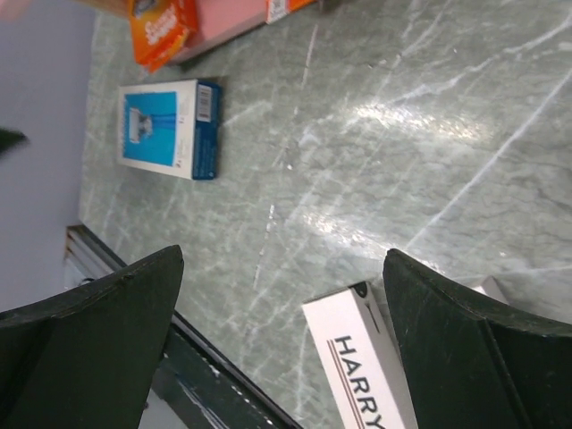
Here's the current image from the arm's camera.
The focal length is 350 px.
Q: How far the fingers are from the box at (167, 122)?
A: 0.344 m
